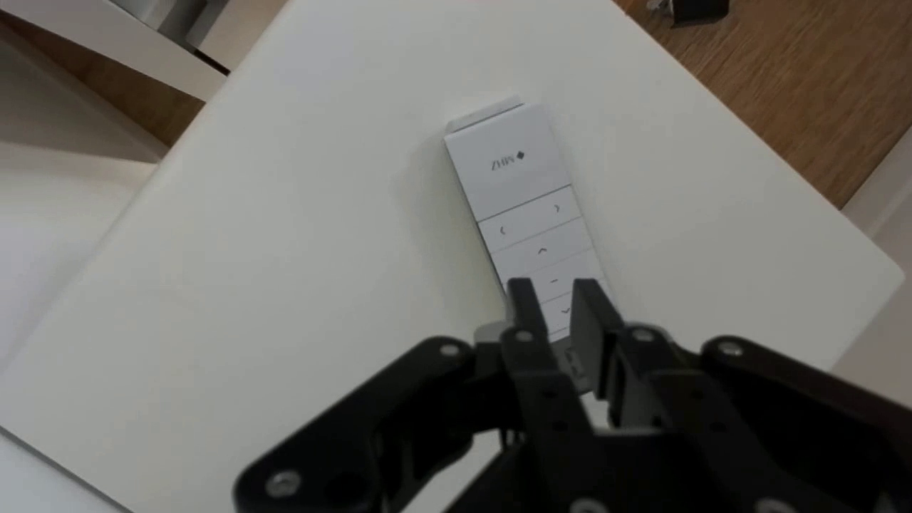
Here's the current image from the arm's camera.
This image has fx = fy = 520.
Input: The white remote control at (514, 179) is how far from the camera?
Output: approximately 210mm
